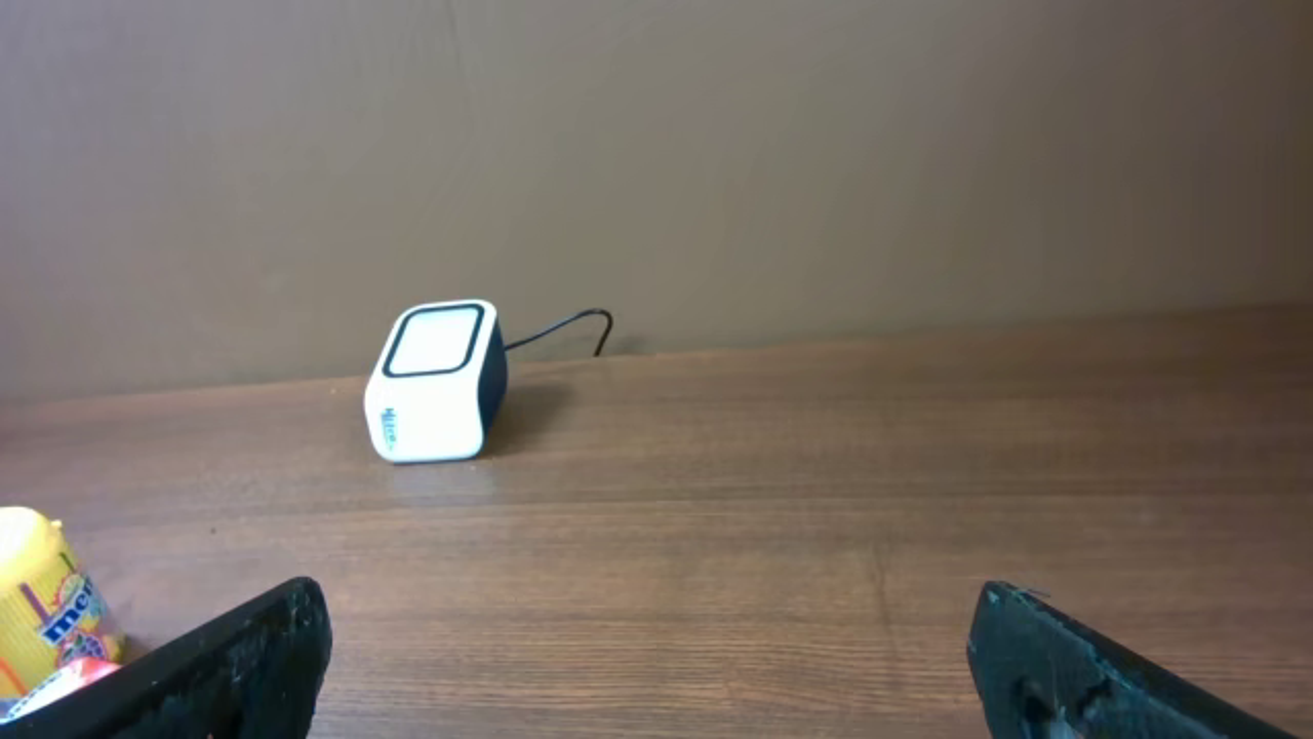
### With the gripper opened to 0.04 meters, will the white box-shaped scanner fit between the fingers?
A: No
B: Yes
A: No

